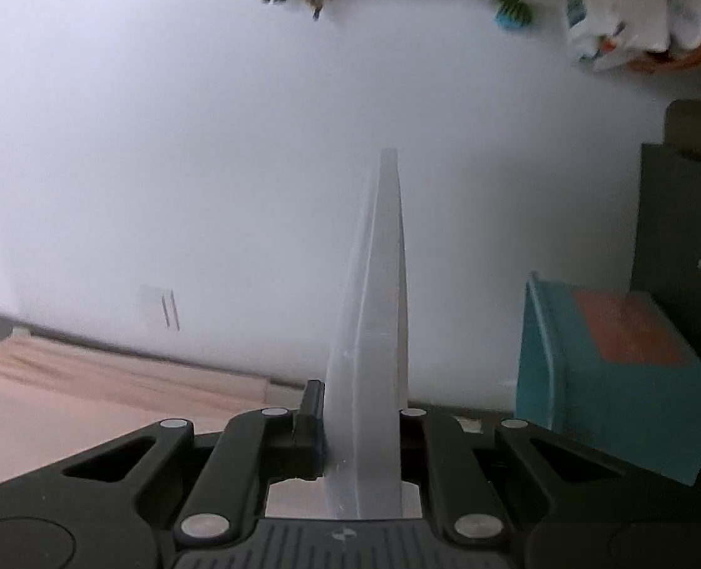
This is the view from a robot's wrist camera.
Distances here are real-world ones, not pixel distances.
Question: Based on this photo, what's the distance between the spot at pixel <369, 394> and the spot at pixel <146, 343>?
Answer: 0.896 meters

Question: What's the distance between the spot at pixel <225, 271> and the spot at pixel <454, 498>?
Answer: 0.719 meters

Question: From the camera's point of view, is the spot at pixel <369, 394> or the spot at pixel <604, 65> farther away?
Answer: the spot at pixel <604, 65>

